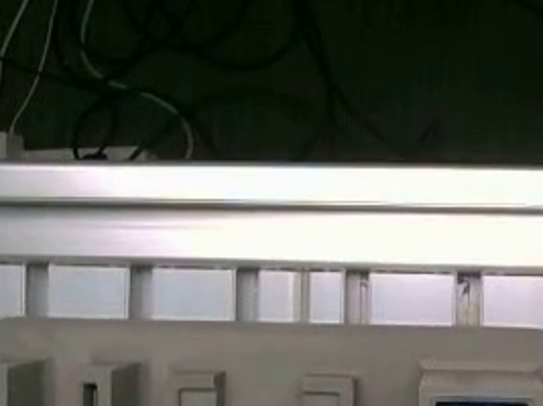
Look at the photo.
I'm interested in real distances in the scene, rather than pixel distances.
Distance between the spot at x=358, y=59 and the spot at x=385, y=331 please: Around 90.0 cm.
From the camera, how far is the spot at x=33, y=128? Around 125.4 cm.
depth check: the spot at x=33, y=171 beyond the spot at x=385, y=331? Yes.
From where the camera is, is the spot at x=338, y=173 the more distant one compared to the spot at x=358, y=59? No.
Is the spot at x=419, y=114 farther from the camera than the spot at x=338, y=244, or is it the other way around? The spot at x=419, y=114.
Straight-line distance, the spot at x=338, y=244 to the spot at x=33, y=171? Around 11.7 cm.
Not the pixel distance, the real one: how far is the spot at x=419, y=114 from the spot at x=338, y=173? Around 84.6 cm.
